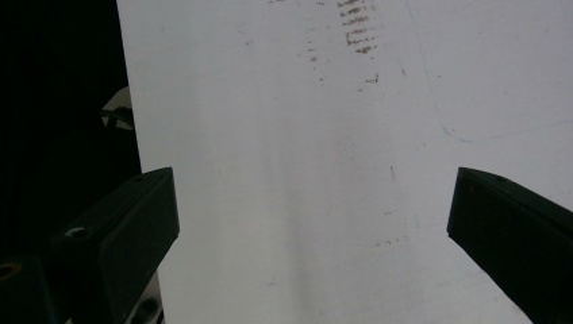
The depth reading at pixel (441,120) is 11.9 in.
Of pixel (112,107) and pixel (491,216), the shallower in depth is pixel (491,216).
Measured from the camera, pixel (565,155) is 12.1 in away.
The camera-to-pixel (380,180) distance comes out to 11.4 in.
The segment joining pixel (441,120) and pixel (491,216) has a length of 10.0 in.
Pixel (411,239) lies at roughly 11.2 in from the camera.
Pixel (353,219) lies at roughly 11.2 in from the camera.
